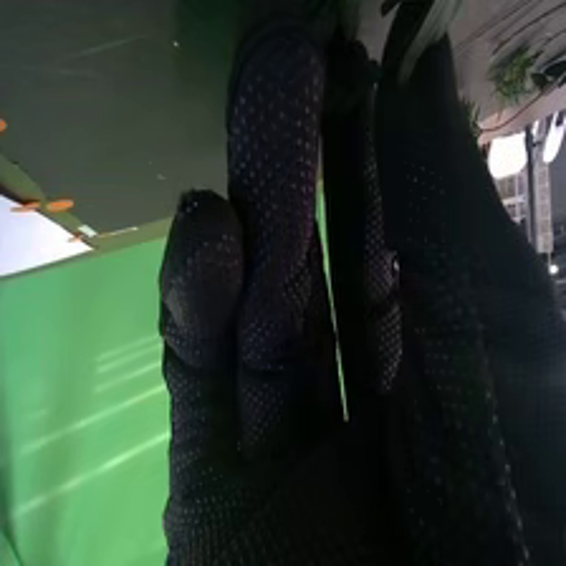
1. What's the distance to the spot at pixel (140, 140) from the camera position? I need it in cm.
It's 14.0 cm away.
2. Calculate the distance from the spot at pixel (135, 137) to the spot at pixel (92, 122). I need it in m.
It's about 0.020 m.
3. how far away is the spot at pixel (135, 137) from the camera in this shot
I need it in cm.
13.6 cm from the camera.
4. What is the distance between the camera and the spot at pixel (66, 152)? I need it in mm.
Estimated at 130 mm.
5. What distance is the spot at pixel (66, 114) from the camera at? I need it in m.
The camera is 0.108 m from the spot at pixel (66, 114).
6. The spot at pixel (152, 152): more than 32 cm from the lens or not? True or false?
false
